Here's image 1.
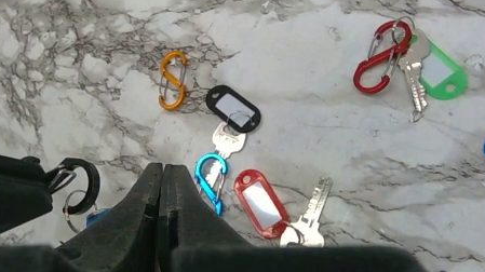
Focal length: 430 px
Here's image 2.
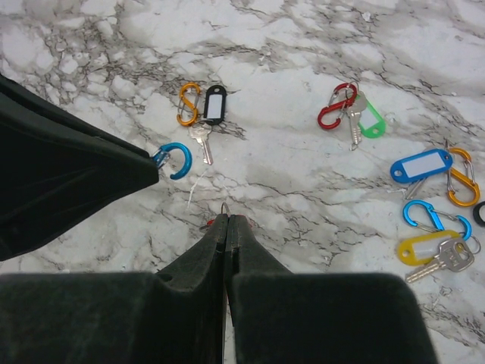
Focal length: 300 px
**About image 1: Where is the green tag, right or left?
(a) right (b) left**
a

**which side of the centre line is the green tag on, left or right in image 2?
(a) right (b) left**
a

